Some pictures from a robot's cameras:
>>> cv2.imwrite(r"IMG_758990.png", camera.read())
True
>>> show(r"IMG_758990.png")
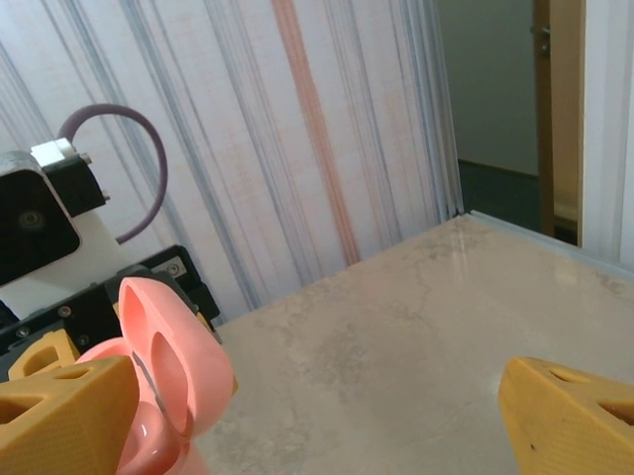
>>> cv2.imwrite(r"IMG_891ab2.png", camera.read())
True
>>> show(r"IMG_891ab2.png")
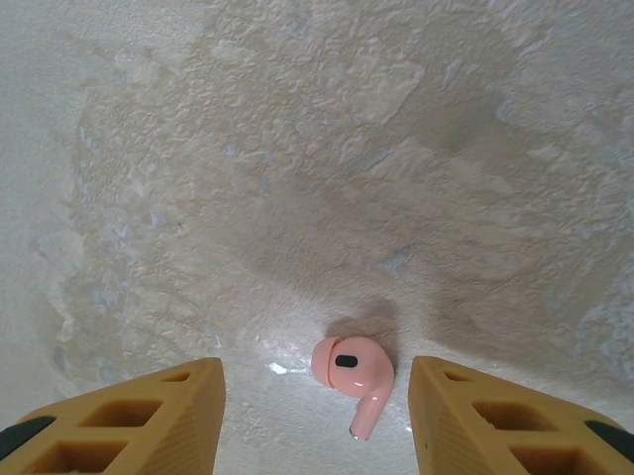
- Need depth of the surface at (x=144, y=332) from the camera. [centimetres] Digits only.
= 13.9
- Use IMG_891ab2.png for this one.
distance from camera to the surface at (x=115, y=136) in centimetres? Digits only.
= 12.3
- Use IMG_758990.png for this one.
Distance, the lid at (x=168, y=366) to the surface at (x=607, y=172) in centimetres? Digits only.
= 70.7
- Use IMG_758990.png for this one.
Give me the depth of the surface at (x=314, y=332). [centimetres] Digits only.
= 60.8
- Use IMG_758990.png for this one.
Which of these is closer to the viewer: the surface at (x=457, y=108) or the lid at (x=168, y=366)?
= lid at (x=168, y=366)
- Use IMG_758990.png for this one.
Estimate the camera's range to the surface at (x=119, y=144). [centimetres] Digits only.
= 61.8
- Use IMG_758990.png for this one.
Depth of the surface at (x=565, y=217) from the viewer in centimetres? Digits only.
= 69.9
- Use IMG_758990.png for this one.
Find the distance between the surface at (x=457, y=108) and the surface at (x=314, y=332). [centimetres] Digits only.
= 302.4
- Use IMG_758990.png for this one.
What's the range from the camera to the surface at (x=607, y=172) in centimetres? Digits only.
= 59.5
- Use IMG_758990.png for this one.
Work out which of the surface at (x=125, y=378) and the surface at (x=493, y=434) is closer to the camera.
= surface at (x=125, y=378)
